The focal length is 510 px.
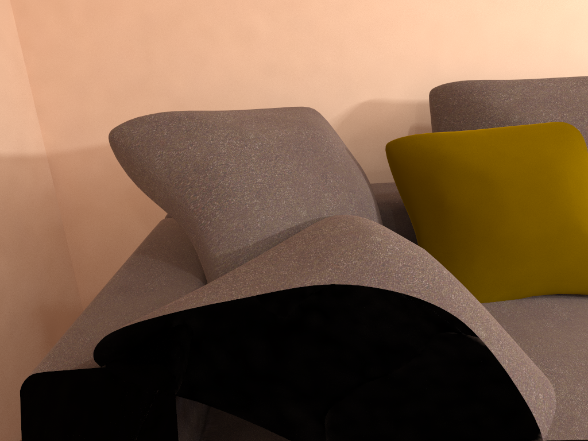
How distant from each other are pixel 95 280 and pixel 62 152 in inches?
22.7

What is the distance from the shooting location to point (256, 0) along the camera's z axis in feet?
6.01

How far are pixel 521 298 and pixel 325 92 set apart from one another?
3.36 ft

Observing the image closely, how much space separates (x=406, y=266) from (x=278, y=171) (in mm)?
436

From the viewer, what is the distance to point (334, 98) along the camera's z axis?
1.94m

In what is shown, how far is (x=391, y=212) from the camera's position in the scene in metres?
1.60

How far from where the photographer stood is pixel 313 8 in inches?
72.2

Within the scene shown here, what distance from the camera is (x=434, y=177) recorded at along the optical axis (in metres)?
1.37

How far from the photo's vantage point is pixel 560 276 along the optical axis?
1.32 meters

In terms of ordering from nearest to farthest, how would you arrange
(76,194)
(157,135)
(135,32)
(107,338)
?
(107,338)
(157,135)
(135,32)
(76,194)

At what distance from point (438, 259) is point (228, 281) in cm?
66

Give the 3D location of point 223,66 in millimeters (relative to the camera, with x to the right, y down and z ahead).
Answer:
(-267, -580, 1916)

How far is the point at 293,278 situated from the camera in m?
0.90

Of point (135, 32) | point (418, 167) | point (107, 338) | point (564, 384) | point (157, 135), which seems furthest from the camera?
point (135, 32)

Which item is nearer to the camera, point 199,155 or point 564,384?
point 564,384

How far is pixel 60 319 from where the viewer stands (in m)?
2.10

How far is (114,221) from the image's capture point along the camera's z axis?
7.05ft

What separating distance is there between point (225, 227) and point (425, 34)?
118 centimetres

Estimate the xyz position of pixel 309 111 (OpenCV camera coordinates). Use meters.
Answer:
(0.05, -0.35, 1.65)

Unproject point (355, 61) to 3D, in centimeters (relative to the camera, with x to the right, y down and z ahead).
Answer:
(23, -59, 189)

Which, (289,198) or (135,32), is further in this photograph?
(135,32)

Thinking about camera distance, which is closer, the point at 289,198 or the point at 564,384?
the point at 564,384

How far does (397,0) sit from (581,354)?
1313 millimetres
